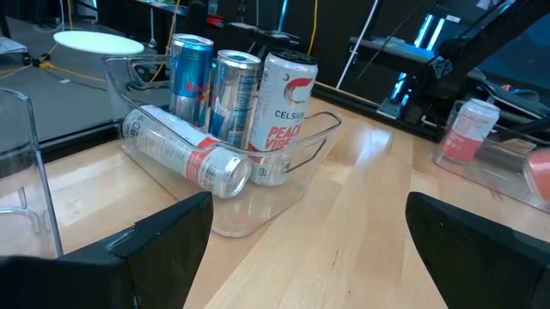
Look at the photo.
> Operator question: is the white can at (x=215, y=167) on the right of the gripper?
No.
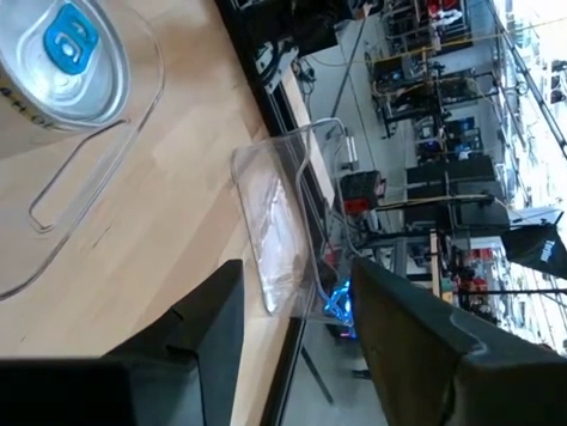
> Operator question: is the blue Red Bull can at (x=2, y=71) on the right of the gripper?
No.
